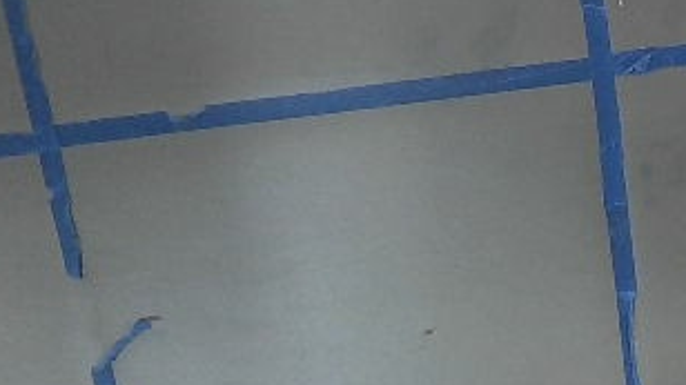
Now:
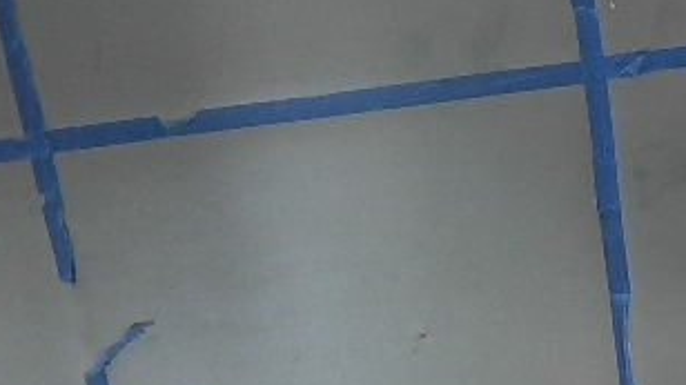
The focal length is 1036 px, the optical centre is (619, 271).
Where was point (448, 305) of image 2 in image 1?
[455, 302]
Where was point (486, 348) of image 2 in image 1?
[492, 345]
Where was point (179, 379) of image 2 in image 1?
[185, 374]
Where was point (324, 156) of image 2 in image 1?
[331, 152]
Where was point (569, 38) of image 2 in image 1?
[577, 36]
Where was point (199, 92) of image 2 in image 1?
[207, 87]
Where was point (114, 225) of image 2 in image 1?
[122, 220]
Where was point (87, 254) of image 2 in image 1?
[95, 249]
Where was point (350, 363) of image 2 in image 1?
[357, 360]
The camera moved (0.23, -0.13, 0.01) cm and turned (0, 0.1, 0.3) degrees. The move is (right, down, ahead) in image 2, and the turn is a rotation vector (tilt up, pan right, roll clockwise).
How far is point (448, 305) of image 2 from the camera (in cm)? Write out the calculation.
In image 1: (455, 302)
Lens distortion: small
Without the rotation = (455, 302) rotated by (0, -0.1, -0.3) degrees = (453, 303)
Disparity in x = 453 - 448 = 5 px, too small to triangulate
Depth by eye ~ 47.3 cm
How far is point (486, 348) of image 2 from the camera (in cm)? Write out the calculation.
In image 1: (492, 345)
Lens distortion: small
Without the rotation = (492, 345) rotated by (0, -0.1, -0.3) degrees = (491, 346)
Disparity in x = 491 - 486 = 5 px, too small to triangulate
Depth by eye ~ 47.8 cm
